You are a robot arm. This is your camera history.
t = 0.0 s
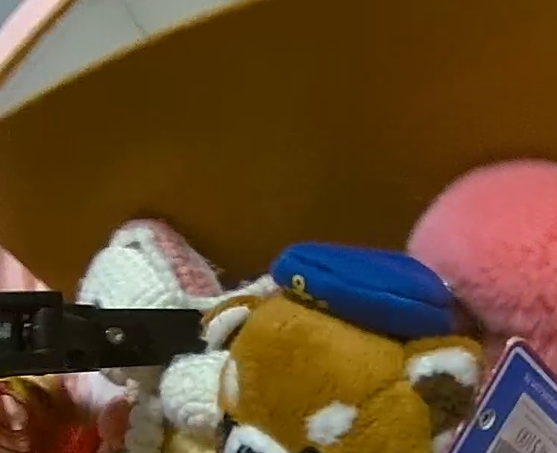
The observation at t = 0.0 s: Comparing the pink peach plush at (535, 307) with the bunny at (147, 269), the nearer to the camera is the pink peach plush.
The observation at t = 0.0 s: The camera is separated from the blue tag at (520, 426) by 0.109m.
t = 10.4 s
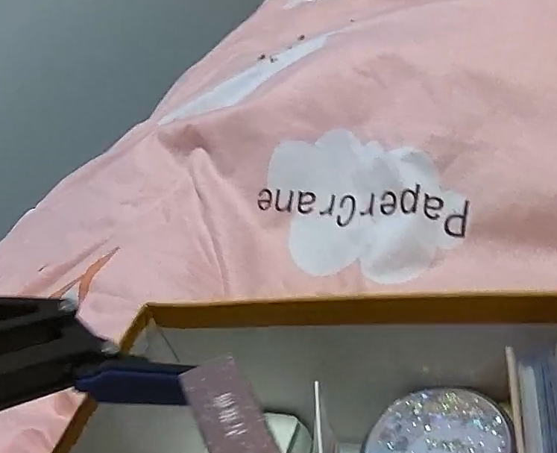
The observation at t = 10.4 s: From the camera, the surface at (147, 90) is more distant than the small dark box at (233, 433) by 1.448m.
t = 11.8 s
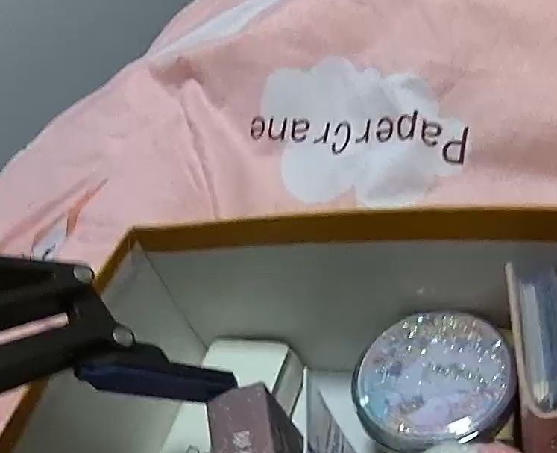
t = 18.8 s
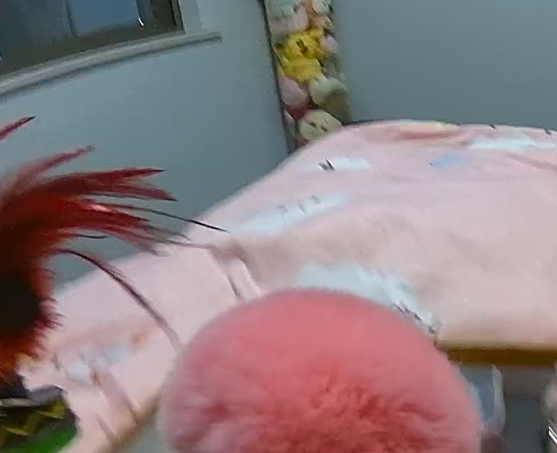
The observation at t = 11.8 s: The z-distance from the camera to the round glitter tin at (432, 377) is 0.215m.
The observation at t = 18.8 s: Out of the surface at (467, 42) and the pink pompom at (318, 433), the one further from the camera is the surface at (467, 42).
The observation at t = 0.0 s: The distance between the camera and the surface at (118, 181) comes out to 0.214m.
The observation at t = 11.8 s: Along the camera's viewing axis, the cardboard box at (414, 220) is 0.215m out.
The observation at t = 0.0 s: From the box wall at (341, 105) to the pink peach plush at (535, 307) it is 0.083m.
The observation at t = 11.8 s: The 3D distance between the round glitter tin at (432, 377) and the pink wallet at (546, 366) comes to 0.065m.
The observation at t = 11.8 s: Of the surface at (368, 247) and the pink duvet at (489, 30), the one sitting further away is the pink duvet at (489, 30).
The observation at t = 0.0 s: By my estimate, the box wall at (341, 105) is 0.171m from the camera.
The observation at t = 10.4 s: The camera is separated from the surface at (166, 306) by 0.281m.
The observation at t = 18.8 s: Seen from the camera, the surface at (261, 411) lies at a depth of 0.102m.
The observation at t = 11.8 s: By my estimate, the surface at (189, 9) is 0.807m from the camera.
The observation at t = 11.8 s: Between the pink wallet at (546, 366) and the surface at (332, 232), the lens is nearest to the pink wallet at (546, 366).
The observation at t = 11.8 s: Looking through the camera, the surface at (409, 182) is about 0.345m away.
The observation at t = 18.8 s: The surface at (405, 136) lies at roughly 1.175m from the camera.
